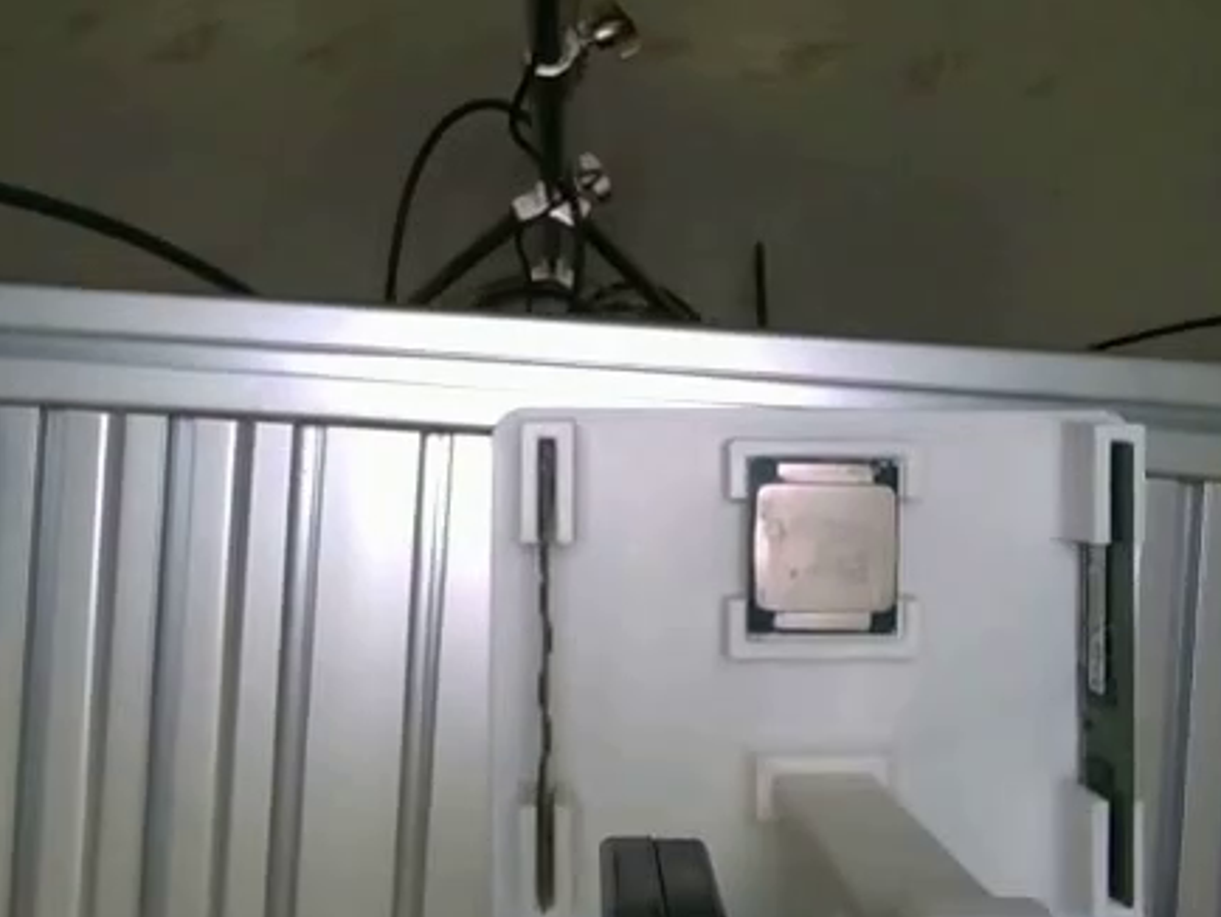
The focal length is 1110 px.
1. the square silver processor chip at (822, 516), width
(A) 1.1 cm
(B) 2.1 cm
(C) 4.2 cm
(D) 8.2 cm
(C)
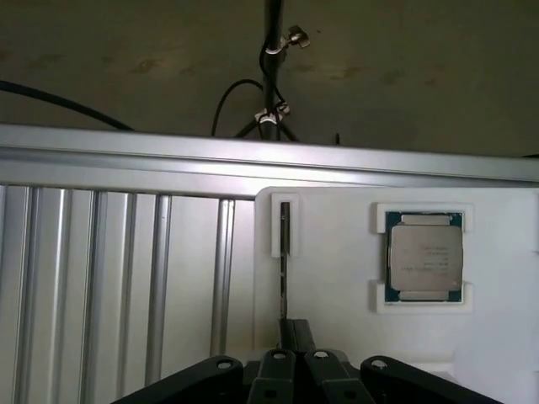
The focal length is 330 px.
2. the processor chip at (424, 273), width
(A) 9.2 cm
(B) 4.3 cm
(B)
